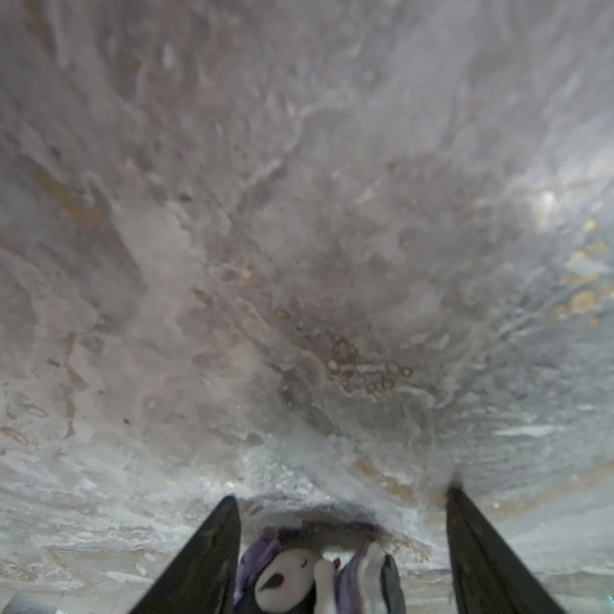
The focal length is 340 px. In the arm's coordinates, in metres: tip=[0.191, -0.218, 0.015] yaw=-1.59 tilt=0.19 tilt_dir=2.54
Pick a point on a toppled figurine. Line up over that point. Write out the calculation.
Toppled figurine: at (302, 579)
Spot straight below the gripper: (346, 492)
Error right in the image ≈ -0.013 m
Error up in the image ≈ -0.025 m
Image right, in the arm's axes = (cos(yaw), sin(yaw)) = (cos(-1.59), sin(-1.59)) = (-0.019, -1.000)
Image up, in the arm's axes = (-sin(yaw), cos(yaw)) = (1.000, -0.019)
Move = error right · image right + error up · image up = -0.013 · (-0.019, -1.000) + (-0.025) · (1.000, -0.019) = (-0.025, 0.013) m
New position = tip + move = (0.191, -0.218) + (-0.025, 0.013) = (0.166, -0.205) m
Distance to move = √((-0.025)² + 0.013²) = 0.028 m
Lined up already (within 0.02 m)? 0.028 ≥ 0.02, so no
